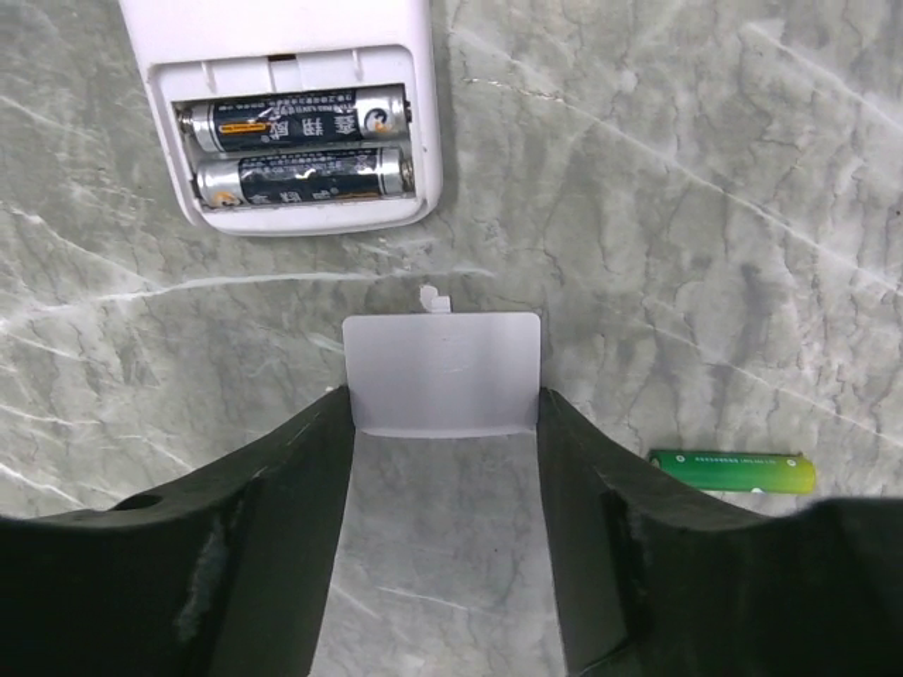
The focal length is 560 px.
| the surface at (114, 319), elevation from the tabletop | 0 centimetres |
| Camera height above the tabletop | 13 centimetres |
